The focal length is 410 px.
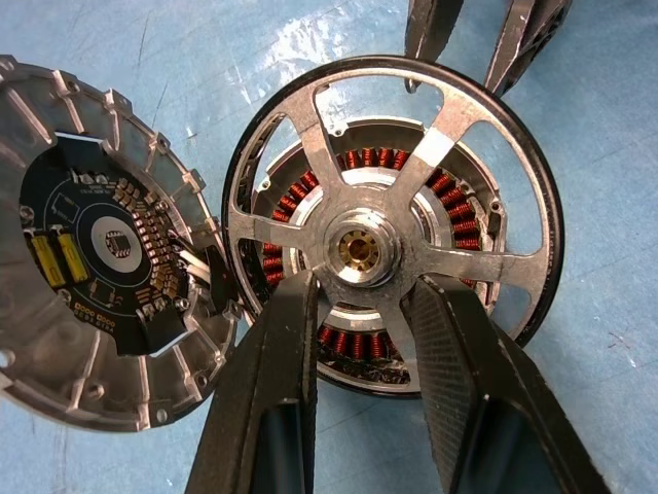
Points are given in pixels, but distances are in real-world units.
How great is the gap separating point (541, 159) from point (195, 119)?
180mm

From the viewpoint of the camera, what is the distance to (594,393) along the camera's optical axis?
5.19 inches

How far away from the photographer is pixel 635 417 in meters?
0.13

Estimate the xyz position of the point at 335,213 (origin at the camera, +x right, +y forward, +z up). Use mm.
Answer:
(2, 108, 10)

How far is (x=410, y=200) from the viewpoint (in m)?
0.10

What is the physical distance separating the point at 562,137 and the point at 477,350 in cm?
13.1

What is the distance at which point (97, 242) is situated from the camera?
0.10 metres

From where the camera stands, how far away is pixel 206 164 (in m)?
0.21

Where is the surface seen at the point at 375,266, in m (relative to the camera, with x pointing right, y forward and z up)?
(0.012, 0.103, -0.003)

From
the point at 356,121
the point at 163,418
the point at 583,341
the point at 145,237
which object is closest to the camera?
the point at 163,418

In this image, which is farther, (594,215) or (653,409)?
(594,215)

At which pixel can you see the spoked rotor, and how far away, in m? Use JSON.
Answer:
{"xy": [359, 248], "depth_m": 0.106}

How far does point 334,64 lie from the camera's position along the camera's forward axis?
0.11 m

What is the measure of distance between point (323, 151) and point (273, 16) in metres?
0.17

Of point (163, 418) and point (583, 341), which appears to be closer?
point (163, 418)

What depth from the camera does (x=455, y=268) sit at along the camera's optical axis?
4.45 inches

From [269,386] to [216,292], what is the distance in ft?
0.21

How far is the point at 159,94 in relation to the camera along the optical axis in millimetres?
237
